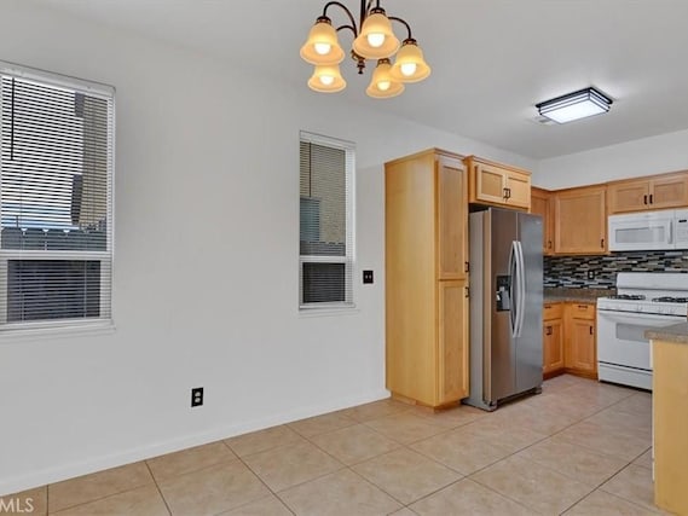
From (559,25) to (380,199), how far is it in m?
1.81

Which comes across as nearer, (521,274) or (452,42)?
(452,42)

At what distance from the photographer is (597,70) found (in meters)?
2.96

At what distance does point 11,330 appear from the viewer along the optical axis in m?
2.14

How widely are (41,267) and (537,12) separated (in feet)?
10.2

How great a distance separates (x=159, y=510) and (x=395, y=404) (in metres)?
2.06

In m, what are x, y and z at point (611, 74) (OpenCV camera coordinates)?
(1.95, -1.34, 3.02)

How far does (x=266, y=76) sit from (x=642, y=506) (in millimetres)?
3452

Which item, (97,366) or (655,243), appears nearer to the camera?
(97,366)

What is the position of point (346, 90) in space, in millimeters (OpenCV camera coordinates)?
(18, -1360, 3315)

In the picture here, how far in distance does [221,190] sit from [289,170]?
58 cm

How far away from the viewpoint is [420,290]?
11.3 ft

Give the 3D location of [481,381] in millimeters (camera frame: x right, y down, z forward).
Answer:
(1155, 1035, 3452)

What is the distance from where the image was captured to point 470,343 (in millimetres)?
3552

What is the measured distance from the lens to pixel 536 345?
3827 mm

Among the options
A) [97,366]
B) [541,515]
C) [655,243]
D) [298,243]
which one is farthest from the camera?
[655,243]

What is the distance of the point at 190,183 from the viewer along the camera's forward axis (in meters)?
2.71

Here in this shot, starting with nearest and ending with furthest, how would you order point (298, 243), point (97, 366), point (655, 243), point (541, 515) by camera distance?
1. point (541, 515)
2. point (97, 366)
3. point (298, 243)
4. point (655, 243)

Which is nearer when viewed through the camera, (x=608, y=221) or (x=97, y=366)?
(x=97, y=366)

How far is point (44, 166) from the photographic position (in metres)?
2.25

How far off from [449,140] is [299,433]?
324cm

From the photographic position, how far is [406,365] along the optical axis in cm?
354

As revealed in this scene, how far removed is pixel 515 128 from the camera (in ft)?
13.8
